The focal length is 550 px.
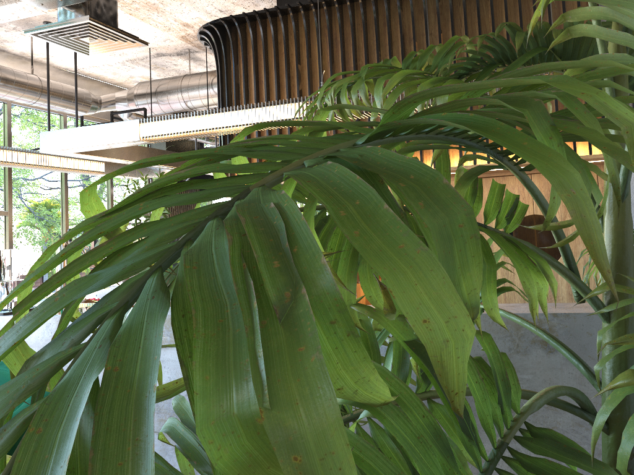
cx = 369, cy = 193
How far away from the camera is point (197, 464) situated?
1.23m

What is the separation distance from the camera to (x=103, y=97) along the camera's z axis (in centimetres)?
831

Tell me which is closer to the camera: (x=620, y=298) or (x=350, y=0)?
(x=620, y=298)

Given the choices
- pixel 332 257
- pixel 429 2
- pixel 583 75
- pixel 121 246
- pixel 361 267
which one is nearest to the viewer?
pixel 121 246

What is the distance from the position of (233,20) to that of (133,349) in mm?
4828

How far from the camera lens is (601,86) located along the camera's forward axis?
0.71 m

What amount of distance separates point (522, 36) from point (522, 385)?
1.61 m

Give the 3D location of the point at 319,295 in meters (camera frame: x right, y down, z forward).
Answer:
(-0.03, 0.06, 0.30)

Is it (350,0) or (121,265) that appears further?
(350,0)

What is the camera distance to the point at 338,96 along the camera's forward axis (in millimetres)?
2275

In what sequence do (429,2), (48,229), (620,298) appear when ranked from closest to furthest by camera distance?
1. (620,298)
2. (429,2)
3. (48,229)

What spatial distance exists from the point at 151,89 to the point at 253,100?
13.3ft

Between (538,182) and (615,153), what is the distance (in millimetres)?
4152

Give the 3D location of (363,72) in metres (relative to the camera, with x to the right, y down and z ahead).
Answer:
(-0.02, -0.40, 1.82)

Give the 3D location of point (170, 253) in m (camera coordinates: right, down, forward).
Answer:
(-0.15, 0.05, 0.41)

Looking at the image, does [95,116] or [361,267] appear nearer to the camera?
[361,267]

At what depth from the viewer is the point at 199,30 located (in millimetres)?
4978

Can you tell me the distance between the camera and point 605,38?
1307 mm

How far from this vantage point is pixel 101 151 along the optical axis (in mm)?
4395

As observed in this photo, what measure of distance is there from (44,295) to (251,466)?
289mm

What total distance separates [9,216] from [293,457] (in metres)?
9.12

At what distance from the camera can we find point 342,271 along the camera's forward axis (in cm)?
101

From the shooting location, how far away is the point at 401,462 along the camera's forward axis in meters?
1.19
